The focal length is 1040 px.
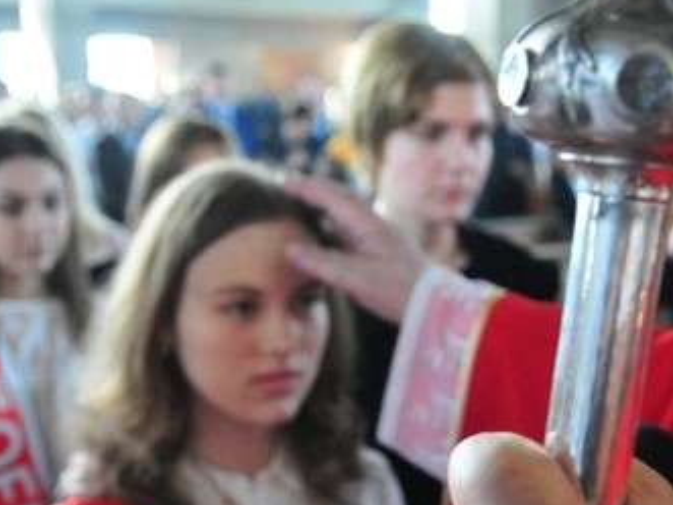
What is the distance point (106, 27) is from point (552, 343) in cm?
1244

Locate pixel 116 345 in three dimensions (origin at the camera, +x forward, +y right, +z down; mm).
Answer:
(1566, -325, 139)

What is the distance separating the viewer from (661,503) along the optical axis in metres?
0.43

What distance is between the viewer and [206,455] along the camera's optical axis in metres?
1.49

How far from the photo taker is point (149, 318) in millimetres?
1521

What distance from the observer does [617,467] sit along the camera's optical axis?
413 mm

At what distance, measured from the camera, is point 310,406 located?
1.60 m

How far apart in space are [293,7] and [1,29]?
379cm

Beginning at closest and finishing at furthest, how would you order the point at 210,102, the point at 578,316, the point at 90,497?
the point at 578,316, the point at 90,497, the point at 210,102

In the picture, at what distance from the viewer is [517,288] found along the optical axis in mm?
2124

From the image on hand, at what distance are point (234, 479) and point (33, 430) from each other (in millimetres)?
795

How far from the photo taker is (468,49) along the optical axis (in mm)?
2133

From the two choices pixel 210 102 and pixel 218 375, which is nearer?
pixel 218 375

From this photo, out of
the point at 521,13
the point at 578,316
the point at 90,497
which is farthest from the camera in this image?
the point at 521,13

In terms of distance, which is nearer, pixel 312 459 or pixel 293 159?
pixel 312 459

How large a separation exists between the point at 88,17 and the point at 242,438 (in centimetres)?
1027

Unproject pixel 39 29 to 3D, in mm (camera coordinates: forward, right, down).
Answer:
(11218, -3091, -2321)

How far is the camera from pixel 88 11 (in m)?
11.1

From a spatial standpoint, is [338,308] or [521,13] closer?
[338,308]

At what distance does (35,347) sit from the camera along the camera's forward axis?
2215 millimetres

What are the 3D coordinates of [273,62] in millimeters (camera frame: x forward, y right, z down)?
(16604, -978, -2989)

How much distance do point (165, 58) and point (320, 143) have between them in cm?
614

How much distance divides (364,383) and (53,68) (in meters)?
9.83
